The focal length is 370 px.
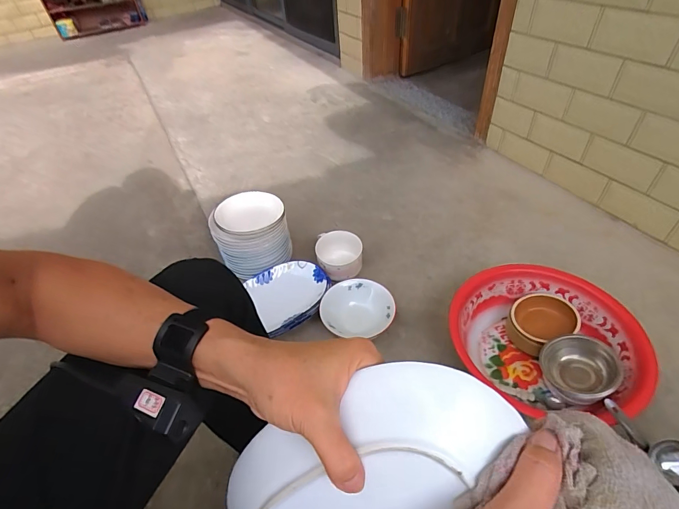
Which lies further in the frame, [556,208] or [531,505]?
[556,208]

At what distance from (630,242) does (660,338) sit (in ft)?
1.073

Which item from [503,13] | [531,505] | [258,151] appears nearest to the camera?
[531,505]

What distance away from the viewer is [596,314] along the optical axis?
2.691ft

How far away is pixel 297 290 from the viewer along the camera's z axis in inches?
37.99

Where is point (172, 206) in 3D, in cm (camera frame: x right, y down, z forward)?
(-66.4, -19.3, 146.2)

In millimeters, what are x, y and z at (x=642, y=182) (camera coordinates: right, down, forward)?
(868, -206, 1052)

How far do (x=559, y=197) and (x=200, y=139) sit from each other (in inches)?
60.62

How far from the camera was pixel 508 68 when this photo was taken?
1300mm

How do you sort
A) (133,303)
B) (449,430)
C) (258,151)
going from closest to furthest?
(449,430)
(133,303)
(258,151)

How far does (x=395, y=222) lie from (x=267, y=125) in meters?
0.877

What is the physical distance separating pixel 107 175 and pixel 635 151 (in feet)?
6.574

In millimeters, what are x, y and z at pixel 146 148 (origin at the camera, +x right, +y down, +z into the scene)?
(-941, -517, 1789)

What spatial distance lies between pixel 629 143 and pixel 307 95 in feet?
4.870

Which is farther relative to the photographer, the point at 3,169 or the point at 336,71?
the point at 336,71

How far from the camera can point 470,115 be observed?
5.586 feet

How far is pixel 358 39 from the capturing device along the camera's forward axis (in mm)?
2057

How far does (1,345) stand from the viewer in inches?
40.15

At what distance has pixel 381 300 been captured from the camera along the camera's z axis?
2.996 ft

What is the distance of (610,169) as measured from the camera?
111.7 cm

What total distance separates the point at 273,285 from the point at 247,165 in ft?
2.217

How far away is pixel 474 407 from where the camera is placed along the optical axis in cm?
25.4
